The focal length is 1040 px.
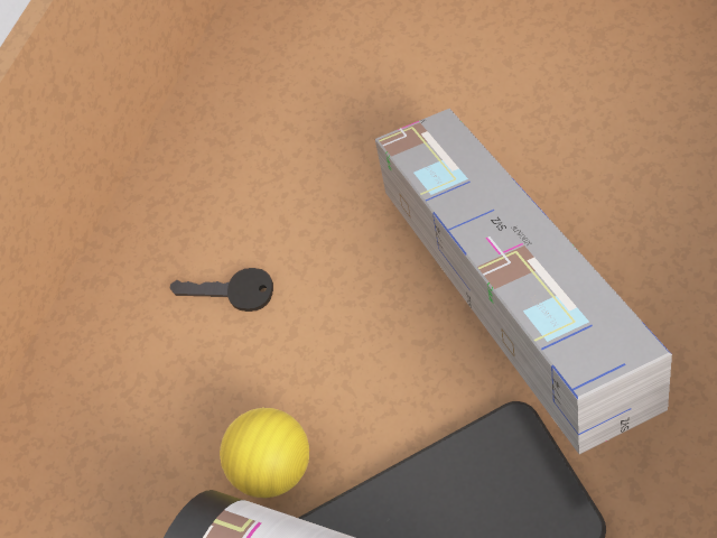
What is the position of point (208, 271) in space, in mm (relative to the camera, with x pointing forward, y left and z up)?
(539, 77, -1)

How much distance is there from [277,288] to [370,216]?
6.1cm

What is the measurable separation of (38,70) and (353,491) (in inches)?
9.52

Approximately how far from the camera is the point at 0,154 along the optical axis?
477 millimetres

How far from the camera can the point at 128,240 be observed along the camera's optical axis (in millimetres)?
556

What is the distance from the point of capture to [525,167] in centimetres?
53.6

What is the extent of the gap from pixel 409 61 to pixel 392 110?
3.4 centimetres

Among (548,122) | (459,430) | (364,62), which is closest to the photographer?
(459,430)

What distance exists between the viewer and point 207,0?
0.61 meters

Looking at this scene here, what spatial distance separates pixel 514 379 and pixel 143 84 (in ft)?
0.85

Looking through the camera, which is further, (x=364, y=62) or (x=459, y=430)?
(x=364, y=62)

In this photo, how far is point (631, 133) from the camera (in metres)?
0.53

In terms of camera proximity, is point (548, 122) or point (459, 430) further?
point (548, 122)

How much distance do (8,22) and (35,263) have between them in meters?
0.20

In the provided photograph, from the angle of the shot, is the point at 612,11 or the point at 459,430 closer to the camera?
the point at 459,430

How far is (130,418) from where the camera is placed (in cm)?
50.7

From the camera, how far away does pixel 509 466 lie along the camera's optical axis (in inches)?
17.97

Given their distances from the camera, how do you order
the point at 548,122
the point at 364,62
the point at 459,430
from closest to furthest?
the point at 459,430
the point at 548,122
the point at 364,62

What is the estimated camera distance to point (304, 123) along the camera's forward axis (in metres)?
0.57

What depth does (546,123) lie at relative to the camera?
54.6 cm

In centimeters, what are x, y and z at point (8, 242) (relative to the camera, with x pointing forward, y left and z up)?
(49.8, 16.6, 1.3)

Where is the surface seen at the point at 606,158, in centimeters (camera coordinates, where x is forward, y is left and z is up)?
(53.0, -12.8, 5.7)

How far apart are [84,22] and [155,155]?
0.304 ft
